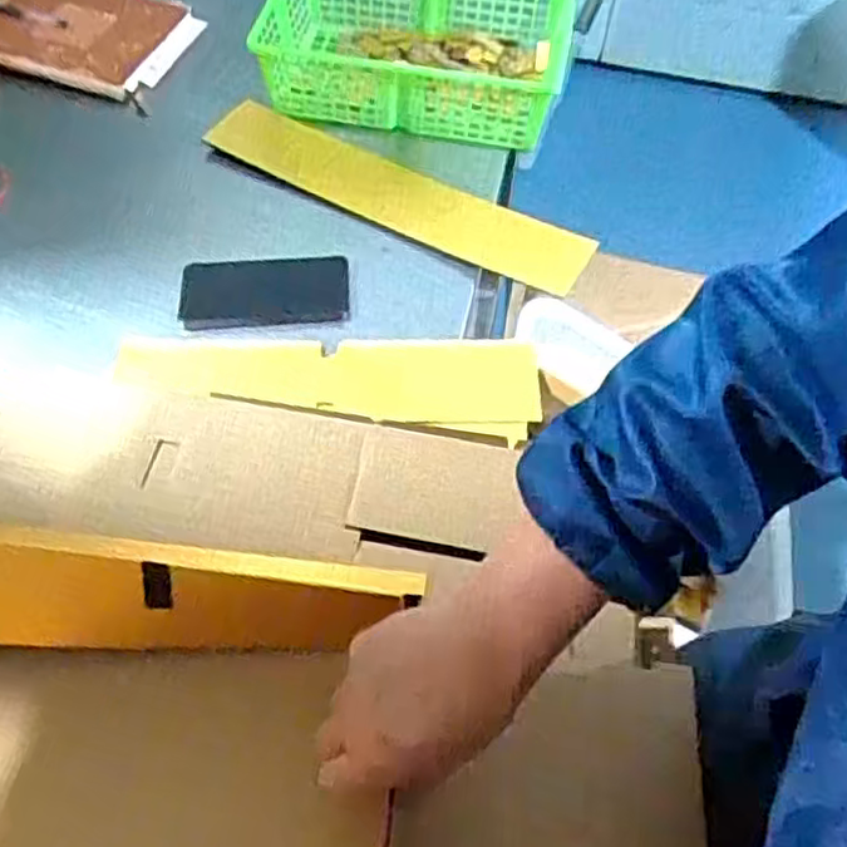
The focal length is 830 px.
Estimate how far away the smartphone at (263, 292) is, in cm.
80.2
